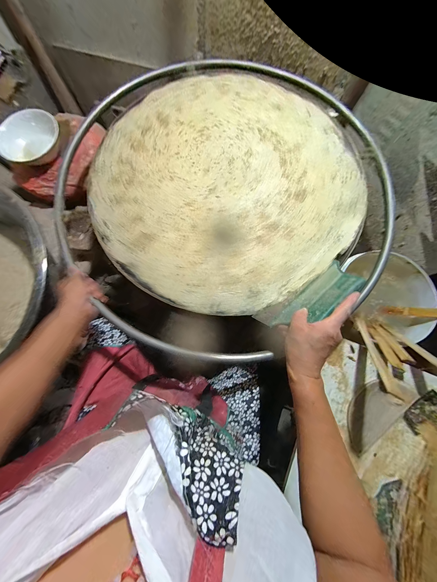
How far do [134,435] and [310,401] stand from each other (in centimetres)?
22.6

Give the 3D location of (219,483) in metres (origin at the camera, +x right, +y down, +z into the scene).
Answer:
(0.001, 0.186, 0.204)

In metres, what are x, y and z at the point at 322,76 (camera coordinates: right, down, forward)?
(0.336, -0.693, 0.682)

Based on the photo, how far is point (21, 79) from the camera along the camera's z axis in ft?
2.573

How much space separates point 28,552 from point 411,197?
100.8cm

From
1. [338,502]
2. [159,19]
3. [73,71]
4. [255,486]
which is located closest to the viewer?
[255,486]

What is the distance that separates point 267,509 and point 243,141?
2.156 ft

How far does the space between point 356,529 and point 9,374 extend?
1.614 ft

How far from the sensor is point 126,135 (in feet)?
1.709

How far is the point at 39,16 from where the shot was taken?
28.35 inches

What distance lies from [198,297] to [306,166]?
16.01 inches

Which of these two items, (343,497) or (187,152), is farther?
(187,152)

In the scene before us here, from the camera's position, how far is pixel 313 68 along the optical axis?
67.6cm

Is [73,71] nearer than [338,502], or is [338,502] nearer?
[338,502]

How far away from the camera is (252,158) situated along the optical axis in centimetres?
51.0

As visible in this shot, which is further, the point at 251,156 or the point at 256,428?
the point at 251,156

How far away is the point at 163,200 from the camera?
480 mm

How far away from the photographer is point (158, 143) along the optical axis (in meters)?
0.516

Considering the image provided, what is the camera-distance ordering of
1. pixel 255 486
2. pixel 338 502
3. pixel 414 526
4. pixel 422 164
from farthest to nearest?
pixel 422 164
pixel 414 526
pixel 338 502
pixel 255 486

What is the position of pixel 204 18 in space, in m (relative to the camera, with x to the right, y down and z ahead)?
(-0.040, -0.783, 0.606)

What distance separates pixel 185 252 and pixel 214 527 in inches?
15.62

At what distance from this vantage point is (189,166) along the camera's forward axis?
502 mm

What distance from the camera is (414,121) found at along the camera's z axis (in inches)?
23.21
